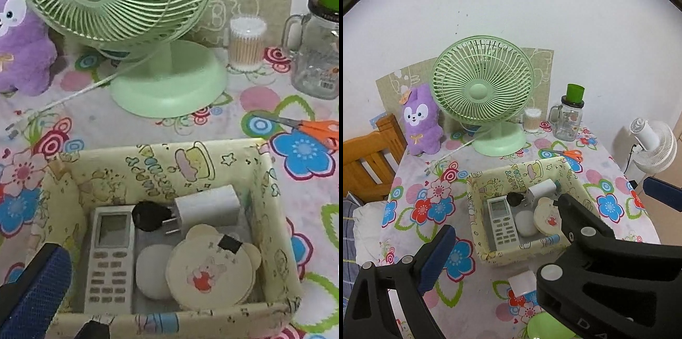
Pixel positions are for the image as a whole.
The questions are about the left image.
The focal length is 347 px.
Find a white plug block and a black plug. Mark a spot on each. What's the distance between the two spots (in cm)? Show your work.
White plug block: at (209, 204), depth ≈ 31.1 cm
Black plug: at (147, 215), depth ≈ 33.1 cm
Gap in the image plane ≈ 6.2 cm
Depth gap = 33.1 - 31.1 = 2.0 cm
Distance = √(gap in the image plane² + depth gap²) = √(6.2² + 2.0²) = 6.5 cm
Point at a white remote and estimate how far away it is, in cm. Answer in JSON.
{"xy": [111, 261], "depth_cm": 30.1}
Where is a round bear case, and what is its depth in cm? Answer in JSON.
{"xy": [214, 266], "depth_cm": 27.6}
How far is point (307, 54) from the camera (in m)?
0.439
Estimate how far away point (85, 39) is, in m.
0.352
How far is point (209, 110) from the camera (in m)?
0.471
